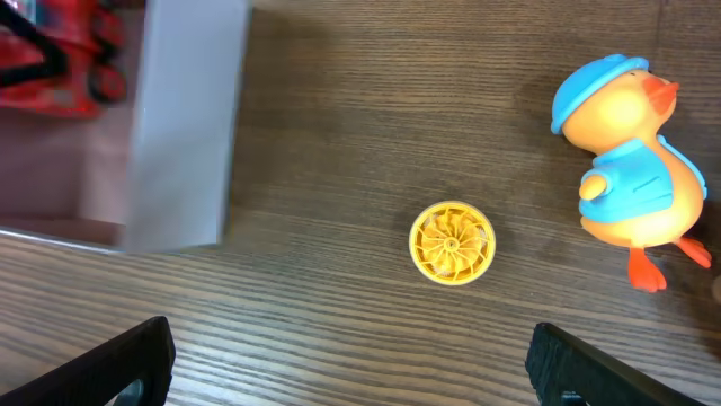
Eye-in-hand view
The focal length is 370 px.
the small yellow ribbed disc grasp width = 5cm
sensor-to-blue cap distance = 19cm
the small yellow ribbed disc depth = 22cm
